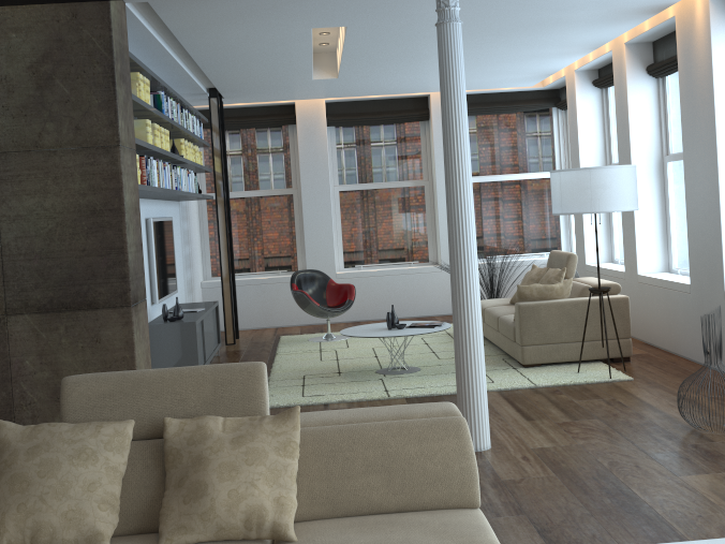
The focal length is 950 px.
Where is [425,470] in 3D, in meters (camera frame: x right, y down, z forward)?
(0.23, 0.74, 3.57)

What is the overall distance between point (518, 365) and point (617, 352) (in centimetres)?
88

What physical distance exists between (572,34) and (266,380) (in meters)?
6.10

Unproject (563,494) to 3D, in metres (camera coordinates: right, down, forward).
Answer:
(1.02, 1.13, 4.88)

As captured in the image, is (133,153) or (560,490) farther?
(133,153)

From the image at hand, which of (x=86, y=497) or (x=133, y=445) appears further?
(x=133, y=445)

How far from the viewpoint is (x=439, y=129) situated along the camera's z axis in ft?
41.9

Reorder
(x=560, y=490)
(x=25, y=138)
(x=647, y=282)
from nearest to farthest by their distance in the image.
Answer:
(x=560, y=490)
(x=25, y=138)
(x=647, y=282)

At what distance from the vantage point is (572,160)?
11.7 metres

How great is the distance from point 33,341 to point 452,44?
3160 millimetres

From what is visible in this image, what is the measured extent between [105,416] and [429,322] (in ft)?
17.8

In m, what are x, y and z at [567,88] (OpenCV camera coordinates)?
(2.53, -2.26, 11.60)

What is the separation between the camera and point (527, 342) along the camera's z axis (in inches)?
331

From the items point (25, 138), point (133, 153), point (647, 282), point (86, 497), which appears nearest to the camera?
point (86, 497)

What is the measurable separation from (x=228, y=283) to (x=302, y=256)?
6.42 feet

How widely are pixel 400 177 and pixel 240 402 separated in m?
9.71

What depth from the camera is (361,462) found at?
11.7 feet

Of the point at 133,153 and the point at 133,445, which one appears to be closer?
the point at 133,445

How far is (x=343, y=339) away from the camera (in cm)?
1103

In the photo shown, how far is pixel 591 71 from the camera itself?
37.0ft

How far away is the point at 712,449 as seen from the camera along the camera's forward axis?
552 cm

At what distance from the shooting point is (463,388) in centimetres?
581

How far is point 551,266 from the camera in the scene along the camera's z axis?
9937mm
